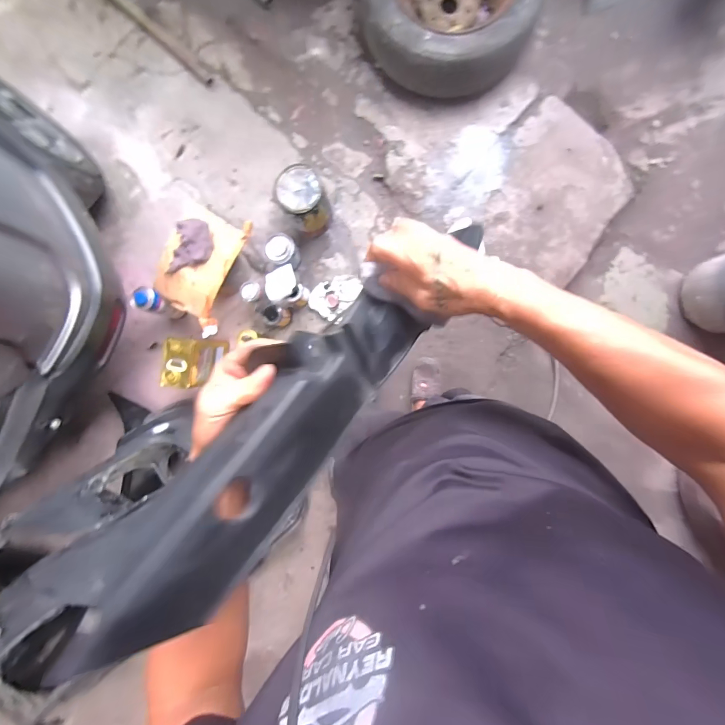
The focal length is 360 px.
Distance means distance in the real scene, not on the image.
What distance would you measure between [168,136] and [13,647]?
1.685 meters

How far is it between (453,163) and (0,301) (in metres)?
1.403

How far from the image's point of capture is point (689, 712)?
136mm

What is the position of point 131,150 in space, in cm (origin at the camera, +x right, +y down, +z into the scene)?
(-89.4, -81.9, 137.9)

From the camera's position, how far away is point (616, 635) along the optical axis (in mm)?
163

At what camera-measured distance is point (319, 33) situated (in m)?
1.311

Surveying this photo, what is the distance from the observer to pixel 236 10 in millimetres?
1322

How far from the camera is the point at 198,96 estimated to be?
4.420 feet

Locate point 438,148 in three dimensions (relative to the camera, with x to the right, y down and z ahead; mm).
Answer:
(276, -777, 1290)

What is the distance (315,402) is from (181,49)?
5.639 feet

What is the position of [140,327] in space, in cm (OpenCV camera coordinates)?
(-86.2, -13.6, 138.5)

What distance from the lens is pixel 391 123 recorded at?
1286mm

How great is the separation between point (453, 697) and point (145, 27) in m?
2.031

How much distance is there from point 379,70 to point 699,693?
1.618 m

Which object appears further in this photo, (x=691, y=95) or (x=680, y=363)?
(x=691, y=95)

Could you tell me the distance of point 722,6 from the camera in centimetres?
128.0

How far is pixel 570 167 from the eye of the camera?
3.972ft

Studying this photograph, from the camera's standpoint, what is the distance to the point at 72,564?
1.029 m

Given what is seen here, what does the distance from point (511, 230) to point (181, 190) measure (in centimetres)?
121.7
